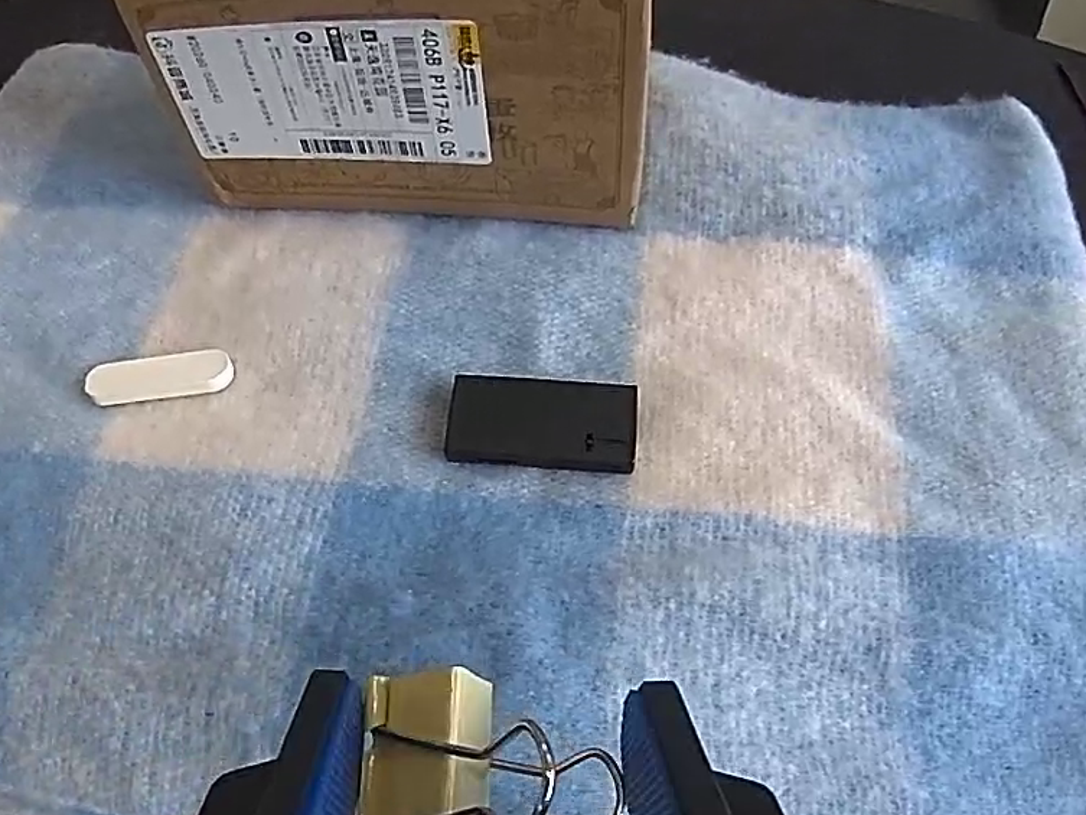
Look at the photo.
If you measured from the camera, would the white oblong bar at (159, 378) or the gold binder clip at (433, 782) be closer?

The gold binder clip.

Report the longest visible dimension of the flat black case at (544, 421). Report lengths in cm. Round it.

7 centimetres.

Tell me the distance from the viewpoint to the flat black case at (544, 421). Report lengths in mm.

311 millimetres.

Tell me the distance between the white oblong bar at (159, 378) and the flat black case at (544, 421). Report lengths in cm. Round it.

15 centimetres.

